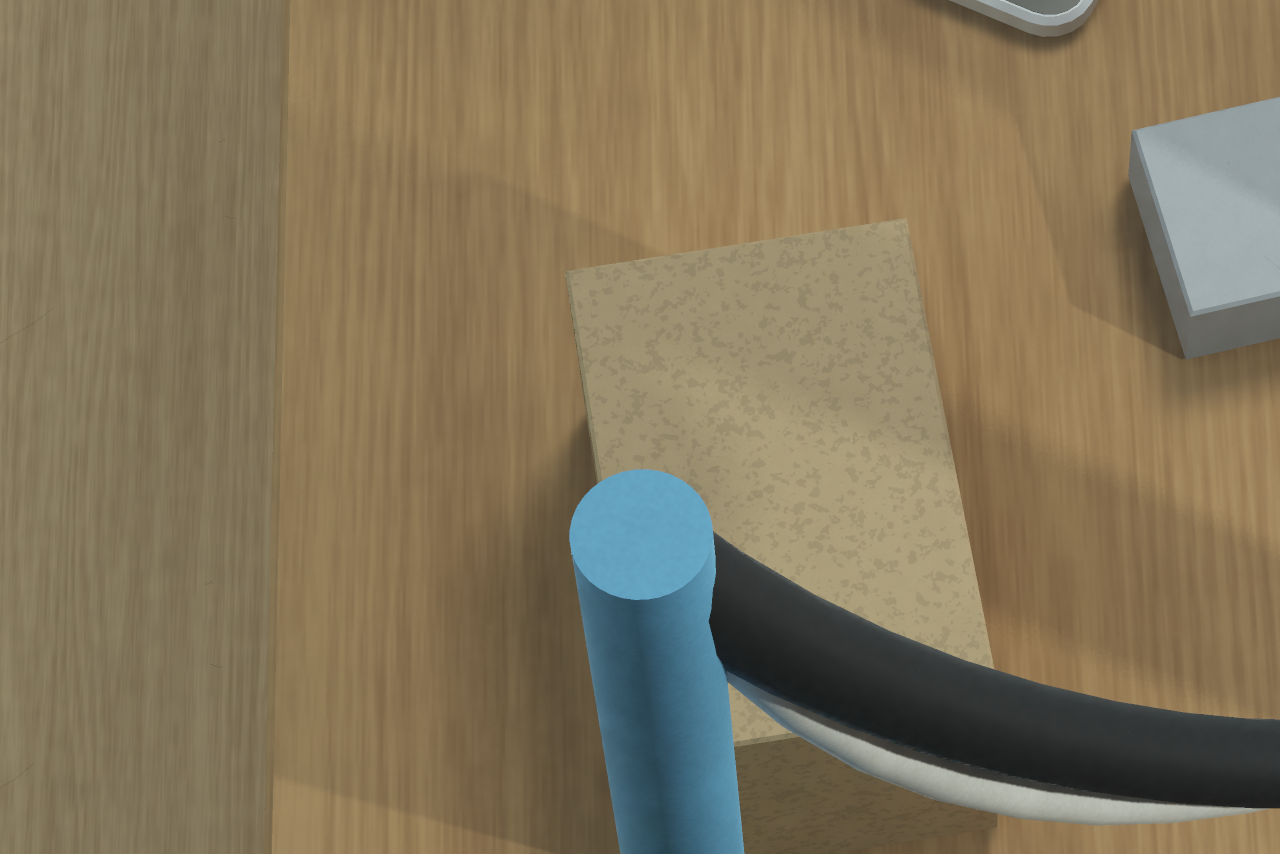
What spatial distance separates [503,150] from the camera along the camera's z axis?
1100mm

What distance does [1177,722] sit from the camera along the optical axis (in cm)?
70.5

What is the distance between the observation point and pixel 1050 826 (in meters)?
1.022

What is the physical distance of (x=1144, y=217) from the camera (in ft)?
3.538

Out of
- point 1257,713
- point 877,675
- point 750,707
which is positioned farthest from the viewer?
point 1257,713

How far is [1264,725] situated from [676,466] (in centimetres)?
27.4

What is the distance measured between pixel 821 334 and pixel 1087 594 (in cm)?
9.3

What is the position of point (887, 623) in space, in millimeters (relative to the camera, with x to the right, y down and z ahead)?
(49, 39, 969)

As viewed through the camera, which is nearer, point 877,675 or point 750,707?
point 877,675

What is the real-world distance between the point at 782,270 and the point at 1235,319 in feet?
0.366

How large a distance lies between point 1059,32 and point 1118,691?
160 mm

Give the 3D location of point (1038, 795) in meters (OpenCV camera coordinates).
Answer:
(0.057, 0.053, 0.696)

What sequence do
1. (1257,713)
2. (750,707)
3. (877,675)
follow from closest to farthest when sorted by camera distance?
(877,675)
(750,707)
(1257,713)

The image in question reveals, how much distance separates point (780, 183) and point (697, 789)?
48.5 cm

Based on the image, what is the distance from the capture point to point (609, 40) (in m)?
1.111

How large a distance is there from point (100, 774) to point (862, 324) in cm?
77.0

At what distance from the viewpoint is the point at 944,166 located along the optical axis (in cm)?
109.2

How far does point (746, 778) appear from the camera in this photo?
0.976 m

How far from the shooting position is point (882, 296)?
3.285 ft

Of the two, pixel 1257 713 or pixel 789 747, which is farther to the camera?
pixel 1257 713

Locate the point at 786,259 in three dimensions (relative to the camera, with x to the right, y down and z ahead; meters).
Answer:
(0.030, -0.035, 1.006)

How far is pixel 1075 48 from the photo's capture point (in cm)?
110.3
